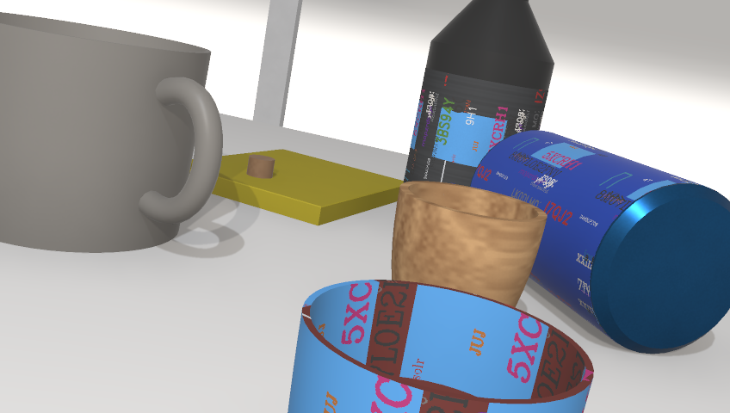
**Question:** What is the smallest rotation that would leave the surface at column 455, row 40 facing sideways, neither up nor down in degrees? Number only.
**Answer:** 35

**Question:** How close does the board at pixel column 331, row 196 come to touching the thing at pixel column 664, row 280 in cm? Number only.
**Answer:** 6.7

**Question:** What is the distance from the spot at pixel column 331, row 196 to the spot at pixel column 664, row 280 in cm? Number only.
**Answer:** 18.6

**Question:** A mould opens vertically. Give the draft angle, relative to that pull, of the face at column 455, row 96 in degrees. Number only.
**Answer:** 0

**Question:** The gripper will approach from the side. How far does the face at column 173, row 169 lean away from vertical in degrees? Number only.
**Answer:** 3

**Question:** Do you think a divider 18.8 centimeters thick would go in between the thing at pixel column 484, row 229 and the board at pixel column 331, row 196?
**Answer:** No.

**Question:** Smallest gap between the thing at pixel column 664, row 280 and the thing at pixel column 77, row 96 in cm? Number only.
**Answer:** 12.8

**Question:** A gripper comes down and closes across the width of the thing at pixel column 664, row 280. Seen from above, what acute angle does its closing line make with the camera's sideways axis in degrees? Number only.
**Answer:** 18

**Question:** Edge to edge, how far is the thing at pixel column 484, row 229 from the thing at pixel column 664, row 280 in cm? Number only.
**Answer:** 1.8

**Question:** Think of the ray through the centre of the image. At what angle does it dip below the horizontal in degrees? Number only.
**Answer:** 13

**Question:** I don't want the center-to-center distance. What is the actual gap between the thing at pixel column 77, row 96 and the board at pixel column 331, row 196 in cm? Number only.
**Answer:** 5.1

